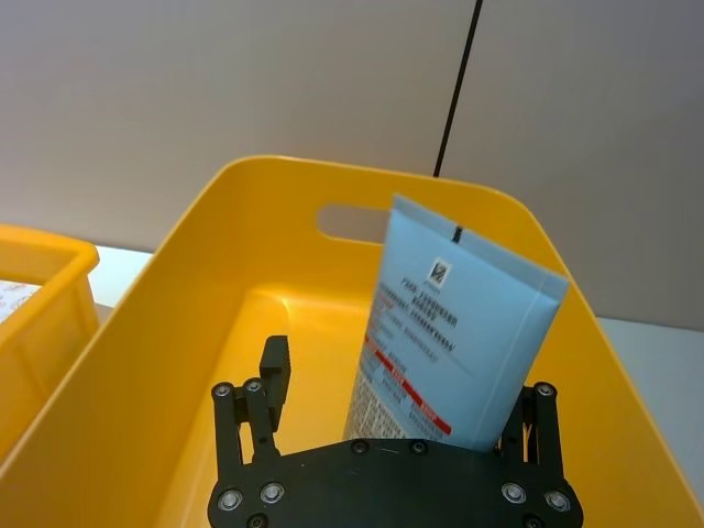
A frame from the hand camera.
From where the camera is, is the spot at (315, 347) the more distant one compared to the tube at (451, 331)?
A. No
B. Yes
Answer: B. Yes
Depth difference? the spot at (87, 288) vs. the spot at (312, 480).
A. 7.3 centimetres
B. 3.4 centimetres
C. 1.5 centimetres
D. 16.0 centimetres
Answer: D. 16.0 centimetres
What's the camera depth reading for the spot at (597, 184)?
A. 32.3 centimetres
B. 17.0 centimetres
Answer: A. 32.3 centimetres
How far away from the viewer does the spot at (635, 473) sit?
A. 16.2 centimetres
B. 8.1 centimetres
Answer: A. 16.2 centimetres
Find the distance between the spot at (301, 69) and the camera.
A. 29.2 centimetres
B. 7.1 centimetres
C. 14.4 centimetres
D. 3.5 centimetres
Answer: A. 29.2 centimetres
How far does the camera sit from the spot at (200, 102)?
A. 14.6 centimetres
B. 31.0 centimetres
Answer: B. 31.0 centimetres
dist the tube at (451, 331) to the spot at (301, 69)?
A. 23.6 centimetres
B. 11.7 centimetres
C. 47.5 centimetres
Answer: A. 23.6 centimetres
